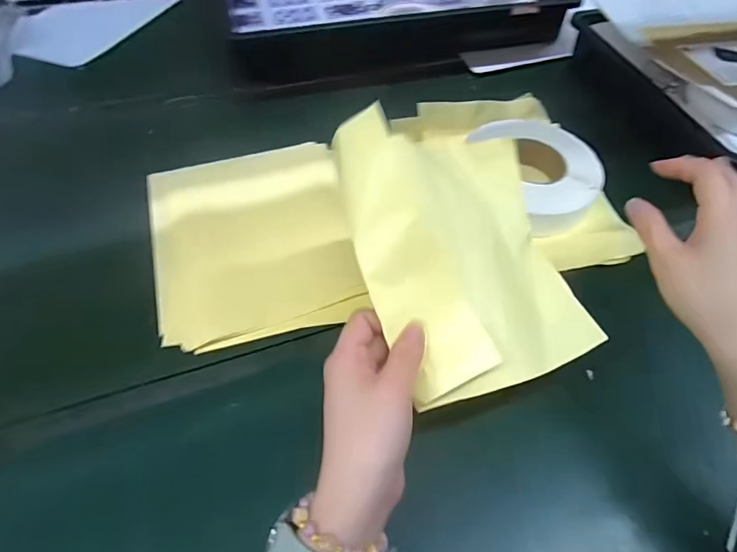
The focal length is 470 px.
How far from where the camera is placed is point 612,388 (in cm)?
49.2

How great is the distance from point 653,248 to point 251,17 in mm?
764

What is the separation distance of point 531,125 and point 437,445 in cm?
41.3

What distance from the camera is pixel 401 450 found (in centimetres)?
27.1

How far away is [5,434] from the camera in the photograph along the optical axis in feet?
1.324

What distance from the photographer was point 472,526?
52.2 centimetres

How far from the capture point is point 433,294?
0.300 meters

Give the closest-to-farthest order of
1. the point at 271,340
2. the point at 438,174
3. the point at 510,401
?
1. the point at 438,174
2. the point at 271,340
3. the point at 510,401

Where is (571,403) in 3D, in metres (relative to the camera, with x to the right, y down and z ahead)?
(0.231, 0.143, 0.518)

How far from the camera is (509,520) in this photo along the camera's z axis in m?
0.511

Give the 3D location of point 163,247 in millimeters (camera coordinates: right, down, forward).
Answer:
(-209, -32, 504)

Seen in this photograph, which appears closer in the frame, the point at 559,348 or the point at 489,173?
the point at 559,348

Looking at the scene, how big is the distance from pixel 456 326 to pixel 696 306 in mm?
152

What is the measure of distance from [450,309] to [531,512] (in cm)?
33.0

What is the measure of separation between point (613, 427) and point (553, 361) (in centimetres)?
22.5

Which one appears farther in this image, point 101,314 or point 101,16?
point 101,16

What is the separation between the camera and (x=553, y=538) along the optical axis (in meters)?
0.487

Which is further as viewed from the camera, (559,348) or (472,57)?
(472,57)

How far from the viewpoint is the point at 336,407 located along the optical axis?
27.3 centimetres

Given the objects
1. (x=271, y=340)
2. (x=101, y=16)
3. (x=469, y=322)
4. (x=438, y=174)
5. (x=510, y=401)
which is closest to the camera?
(x=469, y=322)

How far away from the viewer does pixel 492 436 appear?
0.552 m

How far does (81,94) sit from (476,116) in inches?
24.65

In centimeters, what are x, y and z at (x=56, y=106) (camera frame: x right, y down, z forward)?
(-47.6, -26.5, 74.7)
